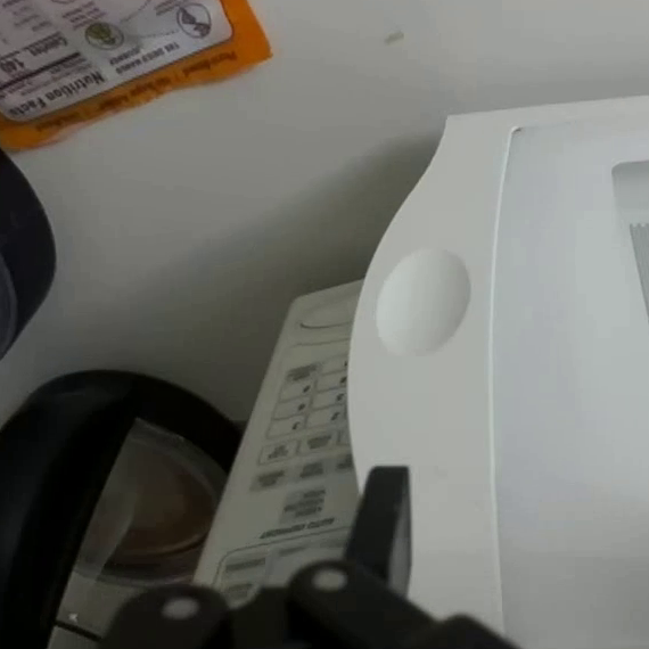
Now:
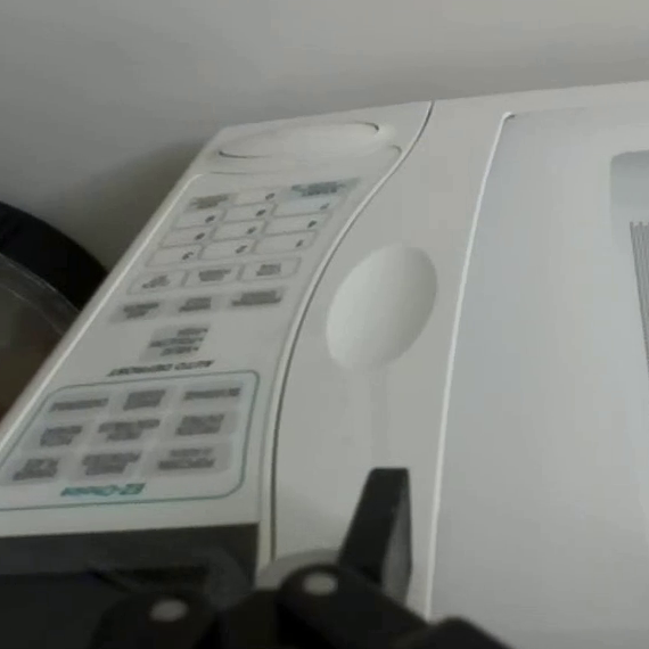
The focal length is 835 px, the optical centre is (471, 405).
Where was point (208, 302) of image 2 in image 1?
[320, 466]
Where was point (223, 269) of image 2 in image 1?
[325, 435]
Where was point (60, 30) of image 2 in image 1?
[161, 241]
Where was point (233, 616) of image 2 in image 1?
on the gripper
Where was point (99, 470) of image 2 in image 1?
hidden
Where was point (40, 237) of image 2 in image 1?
[163, 394]
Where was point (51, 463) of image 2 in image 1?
hidden
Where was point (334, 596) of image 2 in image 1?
on the gripper
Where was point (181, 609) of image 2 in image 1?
on the gripper
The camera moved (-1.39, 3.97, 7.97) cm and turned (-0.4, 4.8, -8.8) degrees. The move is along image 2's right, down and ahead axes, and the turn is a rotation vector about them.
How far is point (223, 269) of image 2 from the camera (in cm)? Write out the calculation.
Same point in image 1: (325, 435)
Lens distortion: small
With the camera's turn undone = (325, 435) rotated by (0.4, -4.8, 8.8) degrees = (249, 401)
Shift in y = 401 - 269 = 132 px
Pixels from centre = 401 - 405 = -4 px
Depth = (focal length · move down - pixels from centre · move ahead) / shift = (835 · 3.97 - (-4) · 7.97) / 132 = (3314.95 - (-31.88)) / 132 = 3346.83 / 132 = 25.4 cm
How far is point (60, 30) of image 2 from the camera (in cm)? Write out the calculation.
Same point in image 1: (161, 241)
Lens distortion: small
With the camera's turn undone = (161, 241) rotated by (0.4, -4.8, 8.8) degrees = (109, 177)
Shift in y = 177 - 30 = 147 px
Pixels from centre = 177 - 405 = -228 px
Depth = (focal length · move down - pixels from centre · move ahead) / shift = (835 · 3.97 - (-228) · 7.97) / 147 = (3314.95 - (-1817.16)) / 147 = 5132.11 / 147 = 34.9 cm
